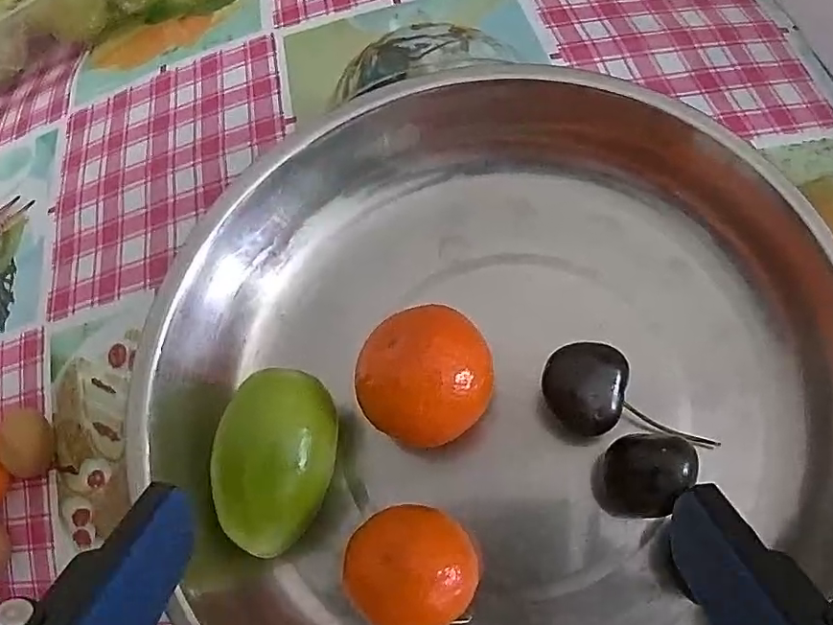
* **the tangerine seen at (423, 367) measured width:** 3.9 cm
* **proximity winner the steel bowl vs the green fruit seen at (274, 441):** The green fruit
